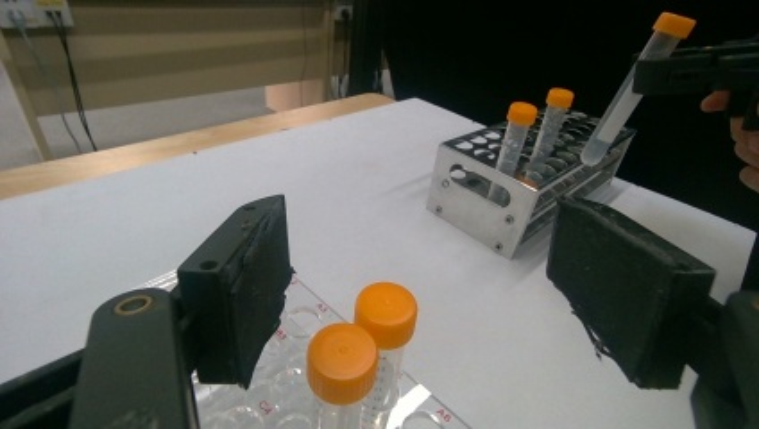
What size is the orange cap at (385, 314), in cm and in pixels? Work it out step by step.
Physical span: about 2.2 cm
Opposite edges: (385, 283), (385, 349)
Span in pixels = 349 - 283 = 66 px
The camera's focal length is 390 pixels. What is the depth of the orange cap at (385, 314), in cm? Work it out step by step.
Distance from the camera = focal length * physical span / span in pixels = 390 * 2.2 / 66 = 13.0 cm
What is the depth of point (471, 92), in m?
1.31
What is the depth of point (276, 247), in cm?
8.6
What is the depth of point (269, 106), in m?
2.40
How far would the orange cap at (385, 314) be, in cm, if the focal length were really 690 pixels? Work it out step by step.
Distance from the camera = focal length * physical span / span in pixels = 690 * 2.2 / 66 = 23.0 cm
